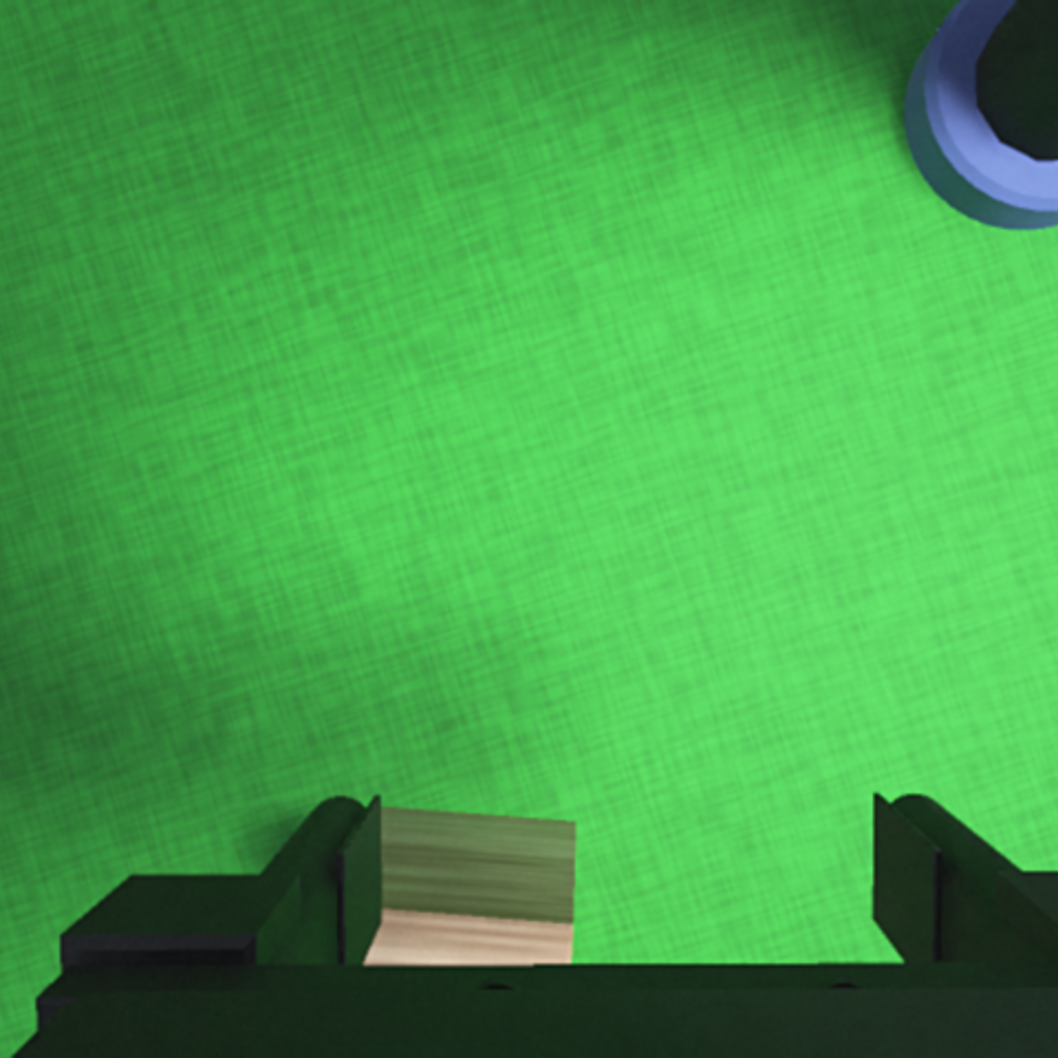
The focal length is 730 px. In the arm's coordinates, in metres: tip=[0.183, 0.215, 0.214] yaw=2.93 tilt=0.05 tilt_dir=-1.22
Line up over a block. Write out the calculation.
Block: pixel (474, 889)
Where the gripper would land: (604, 677)
Gap right in the image ≈ -0.041 m
Gap up in the image ≈ -0.053 m
Image right, in the arm's axes = (cos(yaw), sin(yaw)) = (cos(2.93), sin(2.93)) = (-0.978, 0.210)
Image up, in the arm's axes = (-sin(yaw), cos(yaw)) = (-0.210, -0.978)
Move = gap right × image right + gap up × image up = -0.041 × (-0.978, 0.210) + (-0.053) × (-0.210, -0.978) = (0.051, 0.043) m
Target = tip + move = (0.183, 0.215) + (0.051, 0.043) = (0.234, 0.258) m
Distance to move = √(0.051² + 0.043²) = 0.067 m
Already lined up (within 0.02 m)? 0.067 ≥ 0.02, so no
